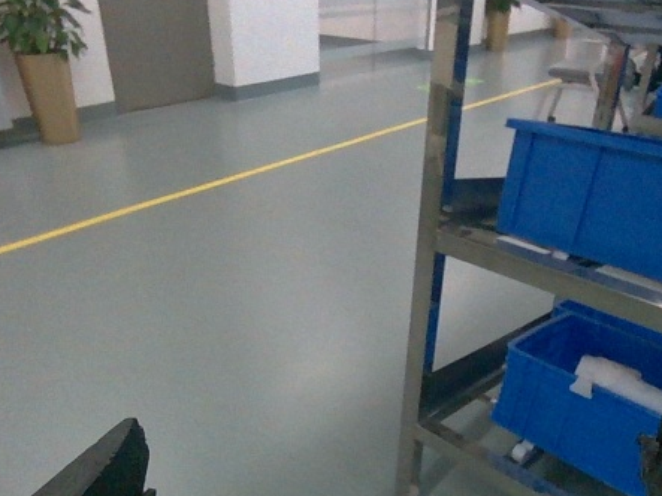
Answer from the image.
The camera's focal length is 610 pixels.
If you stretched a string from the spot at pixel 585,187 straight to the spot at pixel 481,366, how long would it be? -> 61.0 cm
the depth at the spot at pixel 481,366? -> 134.3 cm
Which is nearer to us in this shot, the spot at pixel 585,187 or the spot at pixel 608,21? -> The spot at pixel 585,187
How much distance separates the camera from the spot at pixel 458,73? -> 87.5 cm
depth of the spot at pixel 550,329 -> 123.8 cm
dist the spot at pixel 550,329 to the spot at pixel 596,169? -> 49.9 cm
